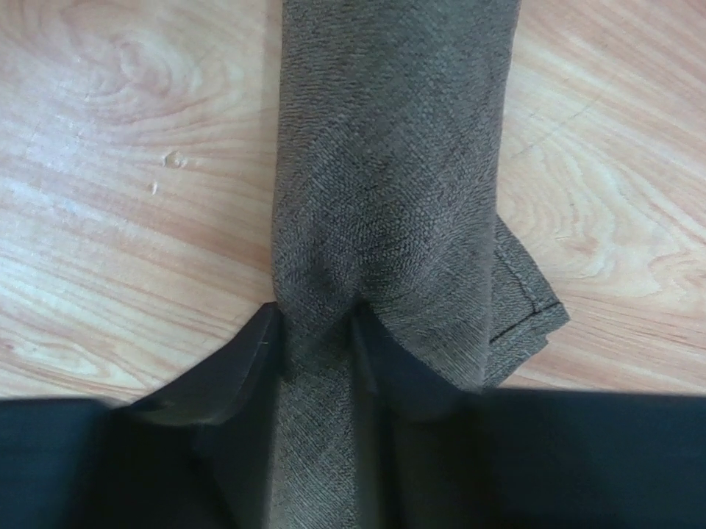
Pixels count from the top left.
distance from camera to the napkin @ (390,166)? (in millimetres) It's roughly 129 mm from the lens.
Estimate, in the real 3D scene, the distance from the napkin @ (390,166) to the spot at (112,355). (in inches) Around 4 in.
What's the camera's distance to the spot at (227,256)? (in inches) Maybe 6 in.
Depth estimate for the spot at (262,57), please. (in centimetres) Looks like 13 cm.
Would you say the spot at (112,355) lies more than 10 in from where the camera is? no
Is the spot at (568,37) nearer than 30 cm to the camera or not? yes
